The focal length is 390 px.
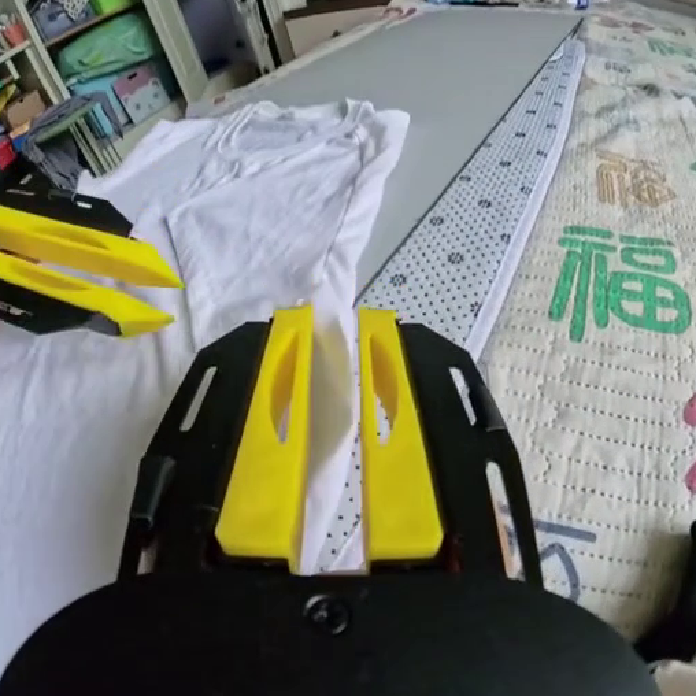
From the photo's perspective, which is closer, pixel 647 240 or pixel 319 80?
pixel 647 240

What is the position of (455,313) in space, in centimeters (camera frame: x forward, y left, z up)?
(28.8, -8.2, 2.6)

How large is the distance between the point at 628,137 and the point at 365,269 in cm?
43.0

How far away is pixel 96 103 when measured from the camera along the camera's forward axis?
151.7 centimetres

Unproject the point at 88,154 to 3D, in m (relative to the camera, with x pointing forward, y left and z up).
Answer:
(1.943, 1.674, 1.226)

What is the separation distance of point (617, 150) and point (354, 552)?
1.740ft

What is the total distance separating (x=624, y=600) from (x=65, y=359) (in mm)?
499

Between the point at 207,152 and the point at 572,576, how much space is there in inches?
27.60

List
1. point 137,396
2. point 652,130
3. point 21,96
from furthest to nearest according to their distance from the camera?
point 21,96
point 652,130
point 137,396

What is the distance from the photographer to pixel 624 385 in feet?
0.759

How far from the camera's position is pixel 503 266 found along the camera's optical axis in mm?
307

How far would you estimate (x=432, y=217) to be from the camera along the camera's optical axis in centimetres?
36.2

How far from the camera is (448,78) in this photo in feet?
1.922

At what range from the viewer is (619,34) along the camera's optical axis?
0.768 m

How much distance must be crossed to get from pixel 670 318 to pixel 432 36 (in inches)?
40.42

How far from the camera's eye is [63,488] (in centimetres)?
25.4

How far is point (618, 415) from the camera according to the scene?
8.73 inches

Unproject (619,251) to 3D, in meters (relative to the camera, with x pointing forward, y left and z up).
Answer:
(0.300, -0.253, 0.084)

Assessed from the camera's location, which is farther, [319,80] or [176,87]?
[176,87]

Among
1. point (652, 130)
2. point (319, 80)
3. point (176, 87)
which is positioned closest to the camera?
point (652, 130)

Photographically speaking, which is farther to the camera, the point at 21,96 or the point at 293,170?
the point at 21,96

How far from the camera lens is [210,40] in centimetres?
259.0

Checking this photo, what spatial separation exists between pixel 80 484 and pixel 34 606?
11.3 centimetres
